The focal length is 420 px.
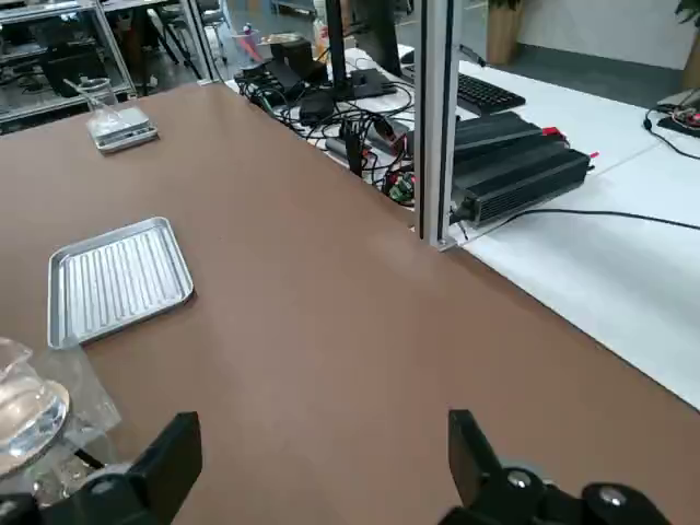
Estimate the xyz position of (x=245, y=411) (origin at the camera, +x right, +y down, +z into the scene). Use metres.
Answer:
(-0.118, 0.164, 0.469)

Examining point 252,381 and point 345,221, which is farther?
point 345,221

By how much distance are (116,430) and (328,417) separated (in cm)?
23.7

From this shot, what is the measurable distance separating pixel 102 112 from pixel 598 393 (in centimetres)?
129.2

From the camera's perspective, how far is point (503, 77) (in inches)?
48.40

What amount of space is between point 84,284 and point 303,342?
1.253ft

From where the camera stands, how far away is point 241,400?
48.0 cm

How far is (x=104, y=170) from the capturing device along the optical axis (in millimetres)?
986

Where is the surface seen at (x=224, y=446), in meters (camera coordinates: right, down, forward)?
(-0.132, 0.191, 0.440)

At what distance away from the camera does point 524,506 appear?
0.086m

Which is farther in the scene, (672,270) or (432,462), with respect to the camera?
(672,270)

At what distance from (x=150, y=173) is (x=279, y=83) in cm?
48.4

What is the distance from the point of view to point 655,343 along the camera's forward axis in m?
0.489

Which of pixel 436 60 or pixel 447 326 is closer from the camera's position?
pixel 436 60

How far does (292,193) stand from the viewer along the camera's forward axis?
0.822 meters

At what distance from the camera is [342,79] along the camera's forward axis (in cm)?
121.6

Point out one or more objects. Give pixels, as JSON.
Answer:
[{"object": "beaker", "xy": [22, 410]}]

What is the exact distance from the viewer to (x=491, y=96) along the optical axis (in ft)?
3.559
